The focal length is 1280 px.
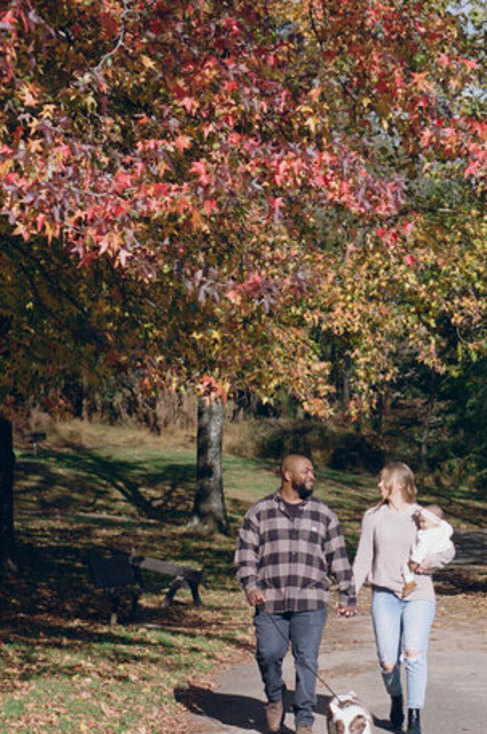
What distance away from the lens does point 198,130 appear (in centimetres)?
1140

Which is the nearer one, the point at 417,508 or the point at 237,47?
the point at 417,508

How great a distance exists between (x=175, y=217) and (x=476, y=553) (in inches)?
636

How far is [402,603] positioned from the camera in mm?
8811

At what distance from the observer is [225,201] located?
10704mm

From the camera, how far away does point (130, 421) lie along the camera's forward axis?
3876 centimetres

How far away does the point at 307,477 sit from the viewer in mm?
8584

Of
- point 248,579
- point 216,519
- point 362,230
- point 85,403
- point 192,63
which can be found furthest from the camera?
point 85,403

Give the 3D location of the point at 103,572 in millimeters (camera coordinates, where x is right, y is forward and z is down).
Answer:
(-1569, 14299, 2308)

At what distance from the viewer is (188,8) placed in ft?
35.2

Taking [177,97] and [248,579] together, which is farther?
[177,97]

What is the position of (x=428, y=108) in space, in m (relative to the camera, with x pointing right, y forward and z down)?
(1.62, 11.36, -2.27)

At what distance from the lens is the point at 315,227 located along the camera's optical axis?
15.5 meters

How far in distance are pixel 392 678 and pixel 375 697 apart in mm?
1679

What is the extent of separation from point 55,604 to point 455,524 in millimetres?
17695

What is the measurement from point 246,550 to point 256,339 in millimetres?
5607

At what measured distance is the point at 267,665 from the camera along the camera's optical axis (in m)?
8.82

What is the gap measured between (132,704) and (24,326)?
176 inches

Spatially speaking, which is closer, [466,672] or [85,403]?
[466,672]

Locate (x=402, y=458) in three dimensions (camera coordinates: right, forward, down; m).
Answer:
(5.41, 43.62, 3.12)

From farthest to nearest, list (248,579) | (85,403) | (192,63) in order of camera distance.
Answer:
(85,403)
(192,63)
(248,579)

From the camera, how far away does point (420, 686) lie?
8663 millimetres

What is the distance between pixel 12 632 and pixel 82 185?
245 inches
